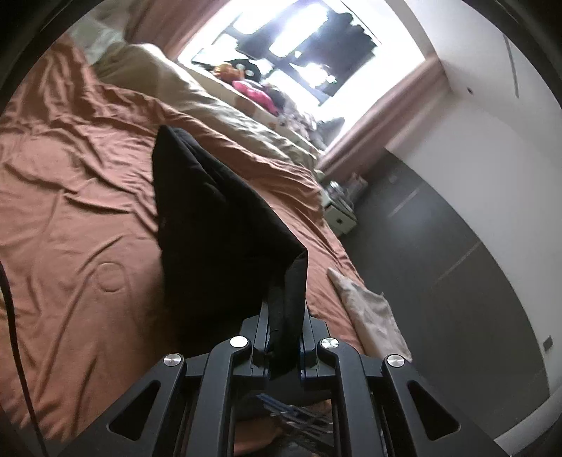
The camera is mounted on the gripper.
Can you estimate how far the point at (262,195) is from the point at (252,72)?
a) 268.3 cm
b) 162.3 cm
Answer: b)
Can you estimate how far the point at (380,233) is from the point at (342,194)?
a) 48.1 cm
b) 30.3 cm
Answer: a)
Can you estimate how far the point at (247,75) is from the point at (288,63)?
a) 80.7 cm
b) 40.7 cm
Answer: b)
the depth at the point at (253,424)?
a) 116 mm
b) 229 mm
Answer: b)
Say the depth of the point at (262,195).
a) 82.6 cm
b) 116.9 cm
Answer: a)
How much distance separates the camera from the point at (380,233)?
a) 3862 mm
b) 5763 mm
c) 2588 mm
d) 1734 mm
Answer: d)
